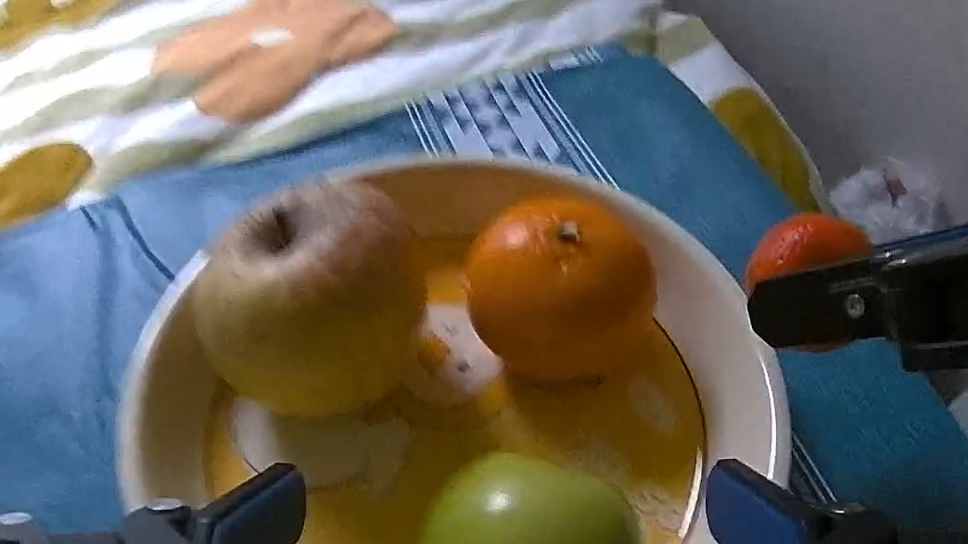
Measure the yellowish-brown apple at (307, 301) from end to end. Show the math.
Actual size ≈ 7.0 cm
Edges: (303, 185), (313, 418)
Apparent size = √((313 - 303)² + (418 - 185)²) = 233 px
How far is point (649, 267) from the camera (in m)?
0.217
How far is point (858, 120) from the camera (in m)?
0.784
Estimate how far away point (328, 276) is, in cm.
18.4
